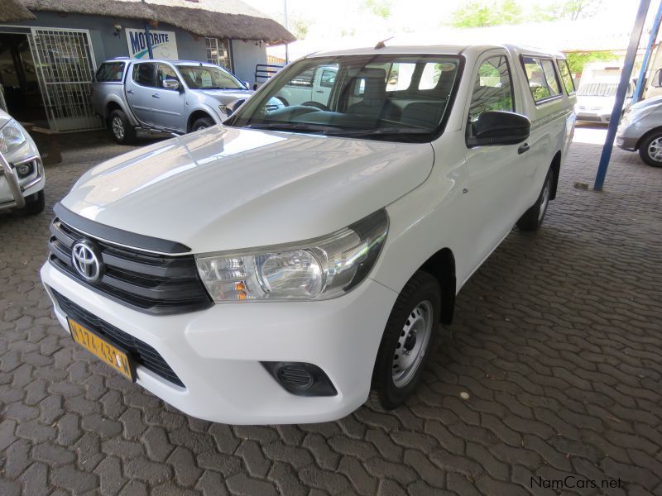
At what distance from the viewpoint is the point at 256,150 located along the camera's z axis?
2256 millimetres

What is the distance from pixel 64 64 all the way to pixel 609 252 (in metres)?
12.2

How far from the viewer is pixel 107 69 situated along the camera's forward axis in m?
9.93

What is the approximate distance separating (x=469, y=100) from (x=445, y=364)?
1.56m

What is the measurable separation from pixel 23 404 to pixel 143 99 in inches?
320

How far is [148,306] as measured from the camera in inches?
63.6

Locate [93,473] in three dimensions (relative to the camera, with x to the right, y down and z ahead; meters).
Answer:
(-1.06, 1.00, 1.89)

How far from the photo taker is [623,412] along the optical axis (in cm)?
226

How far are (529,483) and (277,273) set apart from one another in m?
1.45

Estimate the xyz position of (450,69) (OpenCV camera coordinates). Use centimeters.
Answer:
(71, -106, 251)

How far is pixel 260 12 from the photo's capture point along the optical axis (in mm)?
15289

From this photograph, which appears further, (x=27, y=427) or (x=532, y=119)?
(x=532, y=119)

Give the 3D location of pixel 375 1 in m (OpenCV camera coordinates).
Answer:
(6.10, -34.03, 58.72)

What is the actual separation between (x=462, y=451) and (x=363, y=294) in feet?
3.37

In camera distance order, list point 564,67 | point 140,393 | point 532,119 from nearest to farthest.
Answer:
point 140,393 < point 532,119 < point 564,67

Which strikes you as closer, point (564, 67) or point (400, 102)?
point (400, 102)

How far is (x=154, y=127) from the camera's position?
9039 millimetres

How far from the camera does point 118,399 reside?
231 cm

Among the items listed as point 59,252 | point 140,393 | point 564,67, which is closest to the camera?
point 59,252

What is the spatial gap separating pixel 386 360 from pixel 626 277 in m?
3.04

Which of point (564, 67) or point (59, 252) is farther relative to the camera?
point (564, 67)

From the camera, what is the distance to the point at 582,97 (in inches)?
579

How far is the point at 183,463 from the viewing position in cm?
195
